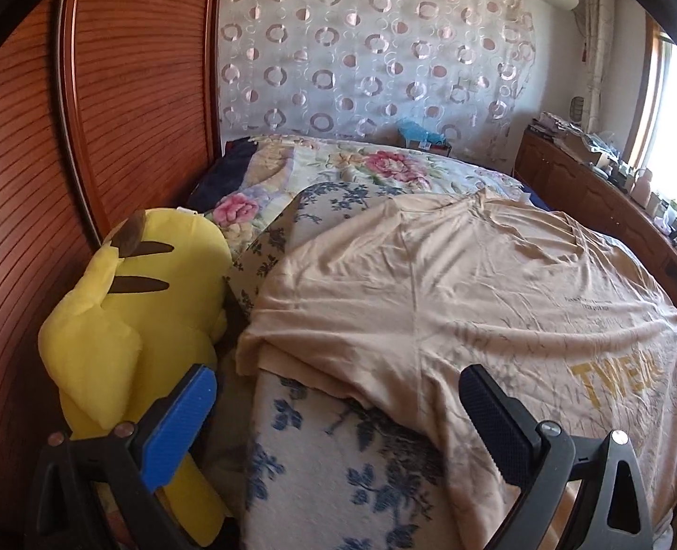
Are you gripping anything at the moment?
No, I don't appear to be holding anything, as my grippers are open.
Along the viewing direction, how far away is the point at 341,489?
approximately 114 millimetres
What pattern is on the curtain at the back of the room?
Circles and rings
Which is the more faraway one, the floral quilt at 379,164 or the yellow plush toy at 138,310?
the floral quilt
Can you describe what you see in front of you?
A beige T-shirt is spread out over flowered bedding in a bedroom, with a yellow plush toy on the left, a wooden wardrobe behind it and a cluttered wooden cabinet by the window.
